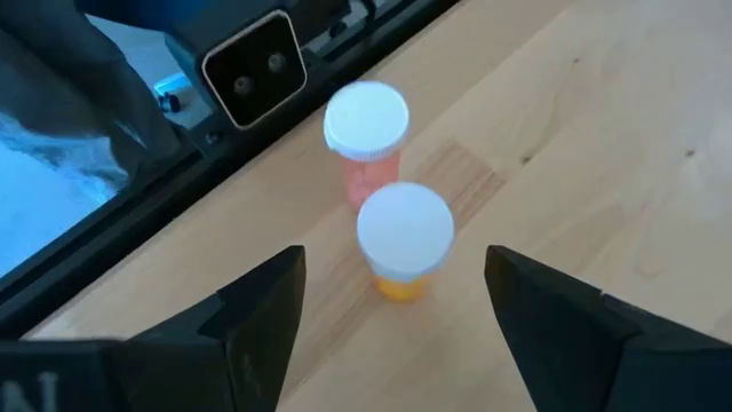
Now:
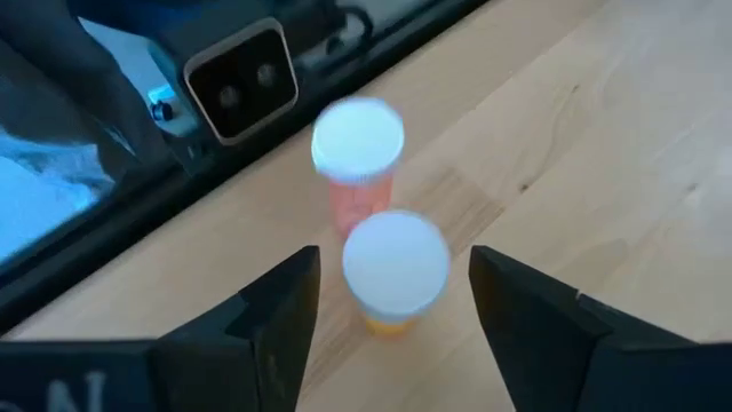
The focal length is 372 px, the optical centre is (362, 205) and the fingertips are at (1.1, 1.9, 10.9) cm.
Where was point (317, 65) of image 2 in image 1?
[323, 51]
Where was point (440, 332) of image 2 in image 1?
[449, 296]
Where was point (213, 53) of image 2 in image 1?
[225, 44]
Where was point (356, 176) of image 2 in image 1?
[365, 154]
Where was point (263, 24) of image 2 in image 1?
[271, 14]
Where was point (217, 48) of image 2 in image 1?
[230, 39]
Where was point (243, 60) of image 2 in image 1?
[252, 50]
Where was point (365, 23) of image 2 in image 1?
[368, 5]
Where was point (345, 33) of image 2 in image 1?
[349, 17]
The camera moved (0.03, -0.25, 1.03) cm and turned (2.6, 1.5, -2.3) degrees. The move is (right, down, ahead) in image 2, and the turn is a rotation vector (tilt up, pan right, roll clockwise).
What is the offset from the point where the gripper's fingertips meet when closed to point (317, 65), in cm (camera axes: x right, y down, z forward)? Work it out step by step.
Match in image 1: (323, 51)
Lens distortion: small
Without the rotation = (323, 51) rotated by (-2.6, -1.5, 2.3) degrees = (320, 68)
Disparity in x = 320 − 317 = 3 px, too small to triangulate
Estimated depth ≈ 18.0 cm
Right of the camera = (x − centre x) × depth / focal length = (317 − 362) × 18.0 / 372 = -2.2 cm
Down from the camera = (y − centre y) × depth / focal length = (65 − 205) × 18.0 / 372 = -6.8 cm
Offset = (right, down, depth) − fingertips = (-2.2, -6.8, 18.0) − (1.1, 1.9, 10.9) = (-3.3, -8.7, 7.1) cm
Between the fingers? no
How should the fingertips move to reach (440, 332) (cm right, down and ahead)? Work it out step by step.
Match in image 1: (449, 296)
Lens distortion: small
Without the rotation = (449, 296) rotated by (-2.6, -1.5, 2.3) degrees = (436, 317)
Disparity in y = 317 − 332 = -15 px
Pixels from centre = 317 − 205 = 112 px
Depth = (focal length × move down − pixels from centre × move ahead) / disparity = (372 × (-0.25) − 112 × 1.03) / (-15) = (-93 − 115.36) / (-15) = -208.36 / (-15) = 13.9 cm
Right of the camera = (x − centre x) × depth / focal length = (440 − 362) × 13.9 / 372 = 2.9 cm
Down from the camera = (y − centre y) × depth / focal length = (332 − 205) × 13.9 / 372 = 4.7 cm
Offset = (right, down, depth) − fingertips = (2.9, 4.7, 13.9) − (1.1, 1.9, 10.9) = (1.8, 2.8, 3.0) cm
Between the fingers? no
